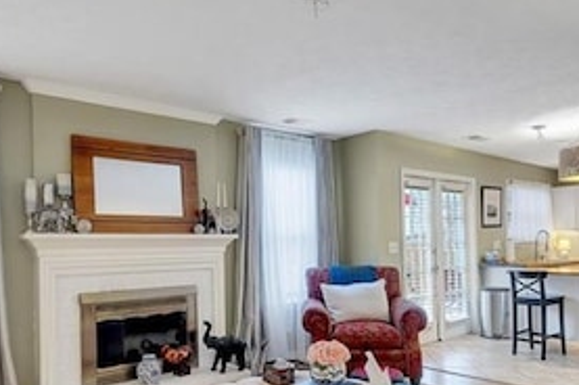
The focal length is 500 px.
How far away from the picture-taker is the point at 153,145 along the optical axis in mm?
4274

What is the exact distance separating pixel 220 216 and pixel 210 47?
5.84ft

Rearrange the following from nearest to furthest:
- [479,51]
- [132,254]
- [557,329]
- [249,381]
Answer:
[249,381] < [479,51] < [132,254] < [557,329]

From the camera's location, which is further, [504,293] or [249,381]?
[504,293]

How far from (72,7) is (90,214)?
1713 mm

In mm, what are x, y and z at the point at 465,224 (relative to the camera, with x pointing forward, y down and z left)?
(6465, 463, -2278)

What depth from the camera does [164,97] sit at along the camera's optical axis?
408 cm

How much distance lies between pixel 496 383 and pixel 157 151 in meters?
3.44

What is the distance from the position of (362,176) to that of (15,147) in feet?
10.9

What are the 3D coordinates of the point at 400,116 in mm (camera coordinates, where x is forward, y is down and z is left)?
(4764, -673, -1031)

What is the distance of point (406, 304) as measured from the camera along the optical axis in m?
4.19

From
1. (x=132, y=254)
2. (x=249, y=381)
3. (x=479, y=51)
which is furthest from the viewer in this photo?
(x=132, y=254)

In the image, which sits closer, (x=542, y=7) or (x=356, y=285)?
(x=542, y=7)

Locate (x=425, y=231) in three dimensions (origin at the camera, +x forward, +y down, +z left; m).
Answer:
(5.96, 0.50, -1.63)

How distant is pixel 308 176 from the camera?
539cm

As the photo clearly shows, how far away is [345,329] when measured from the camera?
3.94 m

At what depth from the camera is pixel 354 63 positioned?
342 centimetres

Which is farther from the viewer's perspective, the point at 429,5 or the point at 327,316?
the point at 327,316

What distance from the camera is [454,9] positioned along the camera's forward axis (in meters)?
2.69

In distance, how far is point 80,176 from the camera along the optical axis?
3.83m

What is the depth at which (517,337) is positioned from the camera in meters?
5.32

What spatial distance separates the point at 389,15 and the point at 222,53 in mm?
1046

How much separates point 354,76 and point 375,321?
6.57ft
